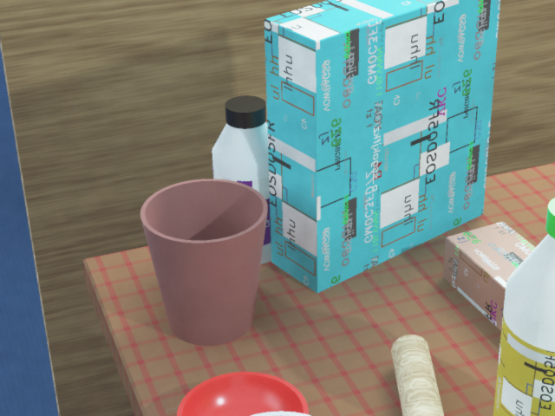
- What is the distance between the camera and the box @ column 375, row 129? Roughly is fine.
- ~78 cm.
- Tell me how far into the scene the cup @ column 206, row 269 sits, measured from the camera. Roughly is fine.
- ~72 cm.
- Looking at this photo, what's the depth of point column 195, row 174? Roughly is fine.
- ~124 cm.
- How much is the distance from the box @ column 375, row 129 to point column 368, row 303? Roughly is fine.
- ~13 cm.
